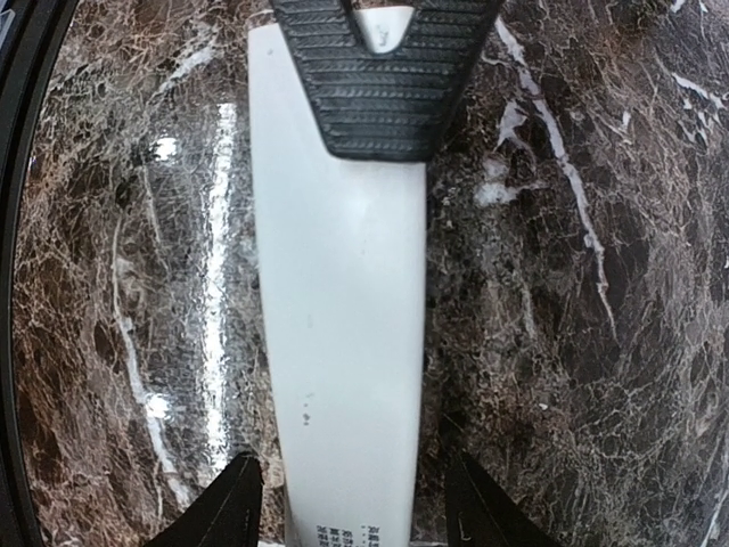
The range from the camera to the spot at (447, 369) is 11.9 centimeters.
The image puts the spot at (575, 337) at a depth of 11.9 centimeters.
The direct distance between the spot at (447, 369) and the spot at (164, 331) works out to 9.5 centimeters.
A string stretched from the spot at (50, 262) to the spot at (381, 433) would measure 14.3 centimeters.
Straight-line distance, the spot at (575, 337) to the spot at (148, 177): 16.2 centimeters.
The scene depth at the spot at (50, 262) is 12.4 centimeters.
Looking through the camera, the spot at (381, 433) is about 6.8 centimeters away.
